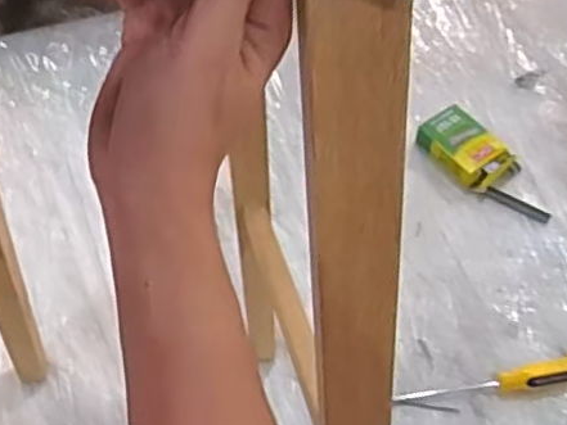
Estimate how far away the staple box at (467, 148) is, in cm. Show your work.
Edge pixels: (432, 116), (502, 182)
Actual span ≈ 13.9 cm
Span in the image = √((502 − 432)² + (182 − 116)²) = 96 px
Focal length ≈ 780 px
Depth = focal length × actual span / span in the image = 780 × 13.9 / 96 = 112.9 cm
